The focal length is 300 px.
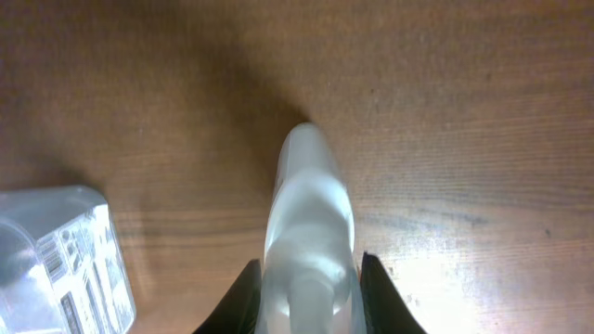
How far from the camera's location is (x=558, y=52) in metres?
0.187

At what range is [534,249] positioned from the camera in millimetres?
217

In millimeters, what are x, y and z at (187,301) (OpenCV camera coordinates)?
(-80, 102, 225)

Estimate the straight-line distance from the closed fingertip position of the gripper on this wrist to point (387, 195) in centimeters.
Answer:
13.0

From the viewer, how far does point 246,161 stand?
0.202 meters

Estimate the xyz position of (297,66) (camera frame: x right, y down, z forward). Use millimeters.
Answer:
(2, -62, 189)

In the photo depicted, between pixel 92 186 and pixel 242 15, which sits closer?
pixel 242 15

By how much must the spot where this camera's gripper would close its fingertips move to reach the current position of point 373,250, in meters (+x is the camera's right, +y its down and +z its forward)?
(0.057, 0.026, 0.122)

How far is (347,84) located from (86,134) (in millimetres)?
174

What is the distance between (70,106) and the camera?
0.193 metres

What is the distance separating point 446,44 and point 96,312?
26.6 centimetres

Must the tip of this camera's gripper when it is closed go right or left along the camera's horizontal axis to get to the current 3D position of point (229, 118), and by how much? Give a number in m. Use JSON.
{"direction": "left", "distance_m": 0.042}

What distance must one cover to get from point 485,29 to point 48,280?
0.913 ft

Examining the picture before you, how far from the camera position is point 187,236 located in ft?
0.699

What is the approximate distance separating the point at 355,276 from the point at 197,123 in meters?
0.152

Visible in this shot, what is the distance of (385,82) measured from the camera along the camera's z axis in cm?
19.1

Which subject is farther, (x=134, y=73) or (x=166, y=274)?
(x=166, y=274)

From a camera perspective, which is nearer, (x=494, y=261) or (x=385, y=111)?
(x=385, y=111)

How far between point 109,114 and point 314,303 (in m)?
0.188

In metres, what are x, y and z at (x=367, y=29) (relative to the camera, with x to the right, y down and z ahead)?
(0.045, -0.084, 0.184)

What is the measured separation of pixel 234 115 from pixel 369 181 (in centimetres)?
10.0

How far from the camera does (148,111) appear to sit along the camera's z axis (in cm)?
19.4

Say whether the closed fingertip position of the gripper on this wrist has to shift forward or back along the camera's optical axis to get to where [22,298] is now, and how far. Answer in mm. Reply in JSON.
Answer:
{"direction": "forward", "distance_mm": 34}

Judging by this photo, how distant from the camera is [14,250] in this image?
0.129 meters

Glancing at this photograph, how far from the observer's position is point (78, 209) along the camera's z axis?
0.176 metres
